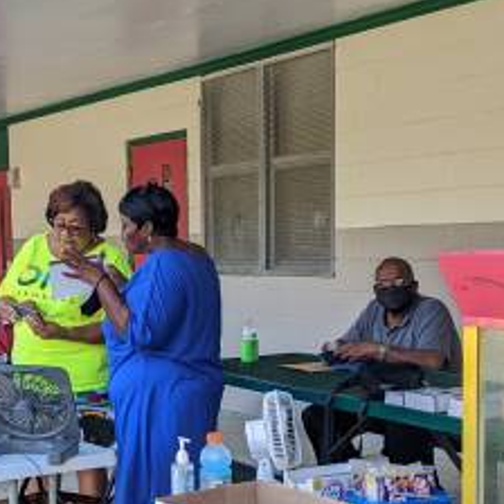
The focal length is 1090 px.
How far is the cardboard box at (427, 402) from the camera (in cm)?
381.5
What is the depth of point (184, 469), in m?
2.781
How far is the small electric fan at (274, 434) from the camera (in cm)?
261.5
